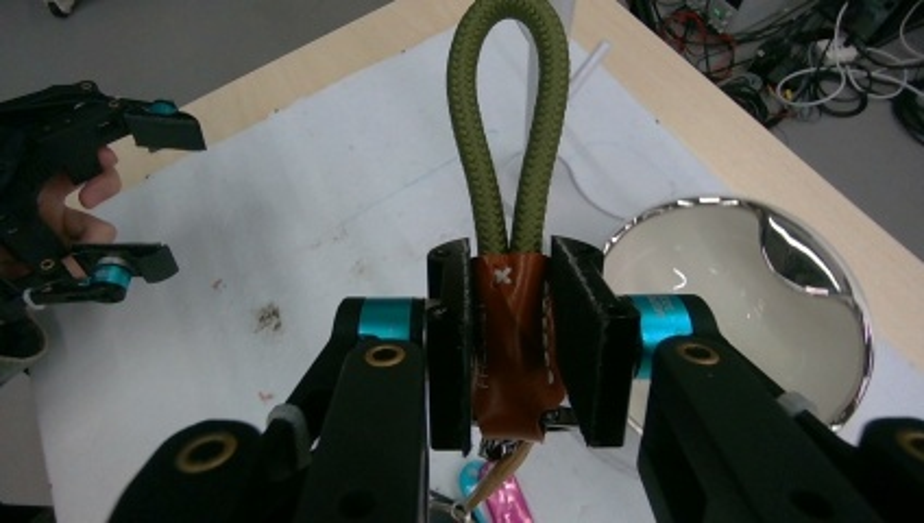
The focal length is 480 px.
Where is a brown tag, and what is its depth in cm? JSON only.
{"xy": [517, 386], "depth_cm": 9.5}
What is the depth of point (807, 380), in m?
0.22
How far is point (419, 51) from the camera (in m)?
0.43
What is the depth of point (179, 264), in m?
0.37
